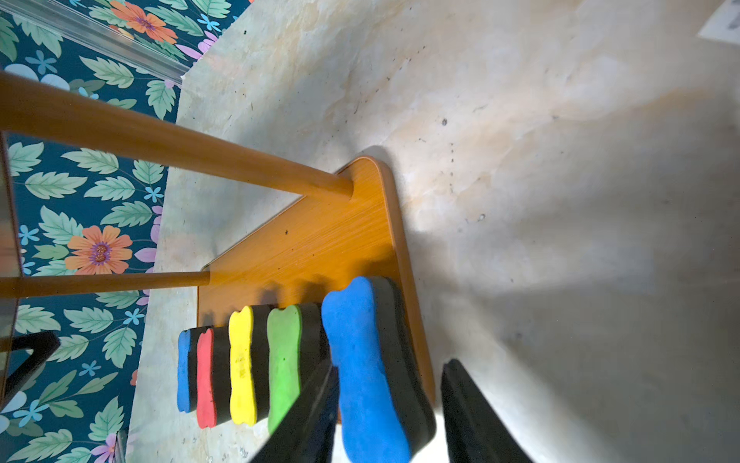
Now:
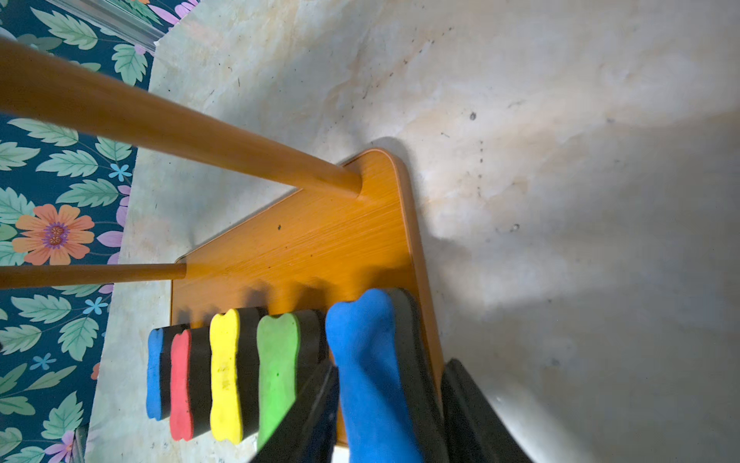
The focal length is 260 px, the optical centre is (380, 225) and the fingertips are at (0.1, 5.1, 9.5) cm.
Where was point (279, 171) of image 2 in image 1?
[278, 179]
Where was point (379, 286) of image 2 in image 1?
[365, 275]
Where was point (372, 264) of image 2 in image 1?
[363, 258]
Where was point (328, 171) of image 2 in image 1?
[321, 178]
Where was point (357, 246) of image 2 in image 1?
[350, 243]
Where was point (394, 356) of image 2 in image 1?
[377, 334]
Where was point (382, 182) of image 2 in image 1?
[369, 185]
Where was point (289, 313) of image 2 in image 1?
[293, 305]
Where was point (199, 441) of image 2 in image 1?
[223, 433]
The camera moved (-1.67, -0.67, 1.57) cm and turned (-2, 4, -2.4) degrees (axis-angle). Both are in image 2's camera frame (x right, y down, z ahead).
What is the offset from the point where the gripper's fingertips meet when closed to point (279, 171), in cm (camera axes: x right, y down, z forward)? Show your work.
Match in image 1: (278, 179)
Lens distortion: small
With the camera's turn undone = (278, 179) rotated by (2, -4, 2.4) degrees = (258, 163)
Disparity in x = 258 - 279 = -21 px
Pixels from centre = 258 - 380 = -122 px
Depth = (focal length × move right - pixels from centre × move ahead) / disparity = (260 × (-1.67) - (-122) × 1.57) / (-21) = (-434.2 - (-191.54)) / (-21) = -242.66 / (-21) = 11.6 cm
Right of the camera ≈ -4.5 cm
Down from the camera ≈ -2.2 cm
From the fingertips = (right, down, depth) - fingertips = (-4.5, -2.2, 11.6) - (0.1, 5.1, 9.5) = (-4.6, -7.3, 2.1) cm
Is that point where the fingertips would close? no
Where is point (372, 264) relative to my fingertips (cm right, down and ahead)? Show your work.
Match in image 1: (363, 258)
Lens distortion: small
With the camera's turn undone = (363, 258) rotated by (2, -4, 2.4) degrees = (344, 248)
Disparity in x = 344 - 372 = -28 px
Pixels from centre = 344 - 380 = -36 px
Depth = (focal length × move right - pixels from centre × move ahead) / disparity = (260 × (-1.67) - (-36) × 1.57) / (-28) = (-434.2 - (-56.52)) / (-28) = -377.68 / (-28) = 13.5 cm
Right of the camera = (x - centre x) × depth / focal length = (372 - 380) × 13.5 / 260 = -0.4 cm
Down from the camera = (y - centre y) × depth / focal length = (264 - 225) × 13.5 / 260 = 2.0 cm
From the fingertips = (right, down, depth) - fingertips = (-0.4, 2.0, 13.5) - (0.1, 5.1, 9.5) = (-0.5, -3.1, 4.0) cm
Is that point where the fingertips would close? no
